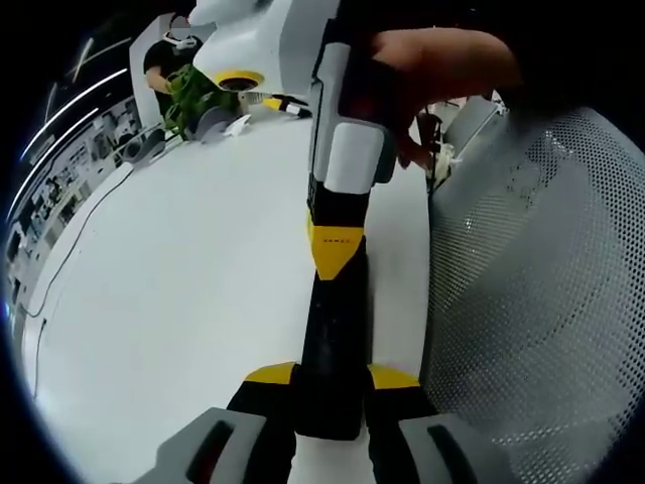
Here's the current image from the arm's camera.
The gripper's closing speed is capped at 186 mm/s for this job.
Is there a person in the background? Yes, at the upper left.
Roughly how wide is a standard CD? A standard CD is about 12 centimetres across.
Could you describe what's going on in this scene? A gripper with yellow-marked jaws is holding a long black object over a white table, while a hand holds a grey, black and yellow device at the object's far end. A grey mesh container stands on the right. Another person in dark clothing is in the background near something green.
Compute the depth of the point @ (333, 343) in camera coordinates. In mm, please. Along the camera's viewing axis, the point @ (333, 343) is 123 mm out.
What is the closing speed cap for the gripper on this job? The closing speed is capped at 186 mm/s.
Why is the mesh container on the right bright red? The mesh container is actually grey, not red.
Need the closer of the white table @ (181, 282) and point (263, 116) to the camera. For the white table @ (181, 282) versus point (263, 116), closer to the camera is the white table @ (181, 282).
From this vantage point, how far off is point (164, 287)? In mm, please. The z-distance from the camera to point (164, 287) is 157 mm.
checking depth order, point (303, 259) or point (304, 197) nearer the camera? Measured from the camera, the closer of point (303, 259) and point (304, 197) is point (303, 259).
